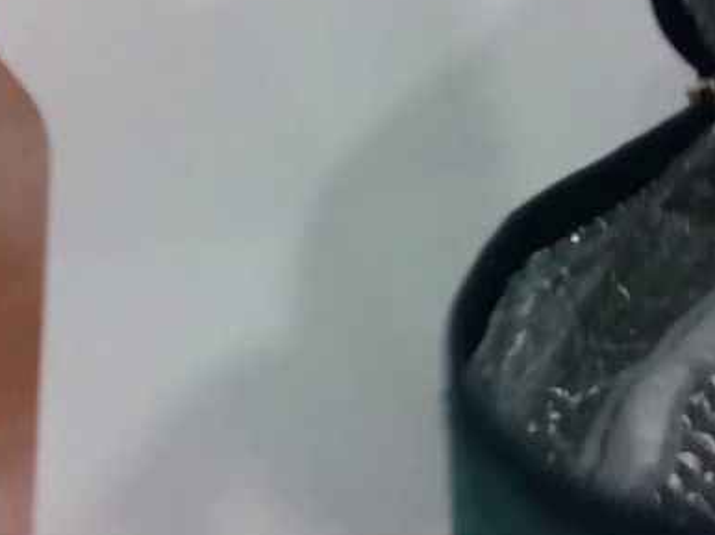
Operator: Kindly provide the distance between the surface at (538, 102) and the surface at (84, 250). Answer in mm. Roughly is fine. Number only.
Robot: 127
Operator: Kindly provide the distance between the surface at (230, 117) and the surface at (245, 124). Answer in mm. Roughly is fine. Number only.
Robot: 5
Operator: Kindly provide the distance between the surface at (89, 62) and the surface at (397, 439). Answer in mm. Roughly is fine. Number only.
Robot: 147
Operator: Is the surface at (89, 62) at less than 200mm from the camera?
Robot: no
